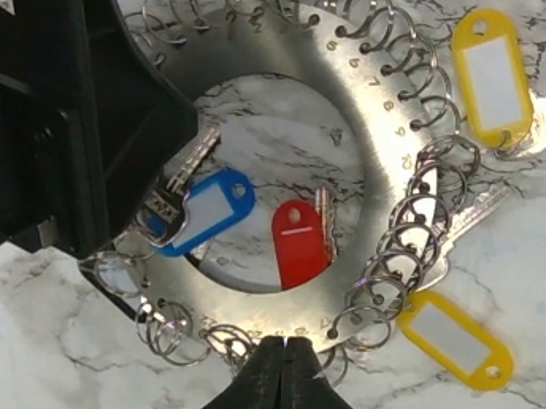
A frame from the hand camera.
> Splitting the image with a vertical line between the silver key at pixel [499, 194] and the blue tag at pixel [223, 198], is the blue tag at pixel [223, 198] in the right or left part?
Left
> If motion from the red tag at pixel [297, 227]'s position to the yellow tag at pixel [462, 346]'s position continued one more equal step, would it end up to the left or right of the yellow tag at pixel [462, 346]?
Right
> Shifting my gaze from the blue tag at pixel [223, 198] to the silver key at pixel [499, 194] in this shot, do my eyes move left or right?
Right
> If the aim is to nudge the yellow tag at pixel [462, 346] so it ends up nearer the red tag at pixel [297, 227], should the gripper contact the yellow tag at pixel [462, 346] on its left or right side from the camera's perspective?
Right
